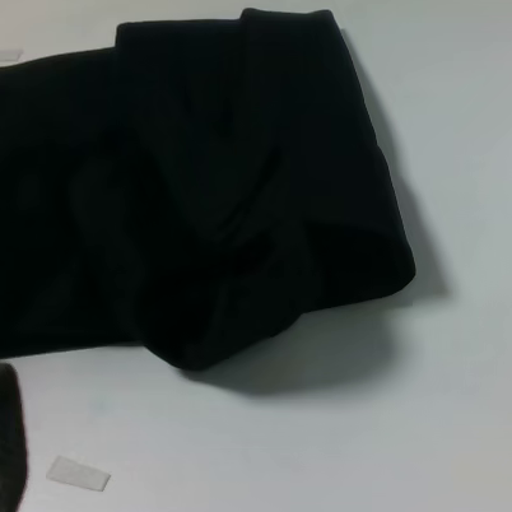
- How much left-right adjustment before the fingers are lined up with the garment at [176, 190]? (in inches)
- 2.4 inches to the left
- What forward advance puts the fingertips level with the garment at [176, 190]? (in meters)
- 0.325 meters
